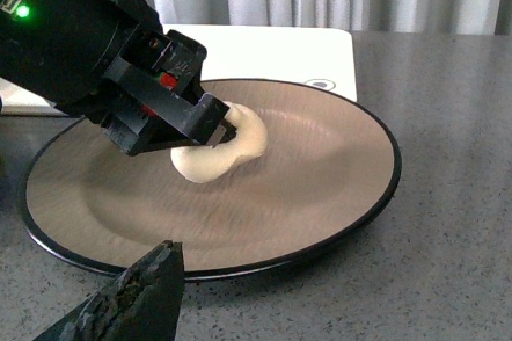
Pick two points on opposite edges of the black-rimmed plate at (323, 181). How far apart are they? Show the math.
Actual size ≈ 21.1 cm
Edge pixels: (26, 225), (394, 138)
Apparent size = √((394 − 26)² + (225 − 138)²) = 378 px
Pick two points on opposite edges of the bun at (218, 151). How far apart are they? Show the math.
Actual size ≈ 6.0 cm
Edge pixels: (187, 180), (257, 115)
Apparent size = √((257 − 187)² + (180 − 115)²) = 96 px
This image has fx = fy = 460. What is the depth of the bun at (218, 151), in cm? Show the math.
Distance = focal length × actual size / apparent size = 460 × 6.0 / 96 = 28.8 cm
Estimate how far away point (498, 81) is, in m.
0.534
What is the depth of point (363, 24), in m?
0.705
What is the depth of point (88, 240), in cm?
22.0
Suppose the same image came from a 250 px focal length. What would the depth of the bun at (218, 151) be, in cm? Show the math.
Distance = focal length × actual size / apparent size = 250 × 6.0 / 96 = 15.6 cm
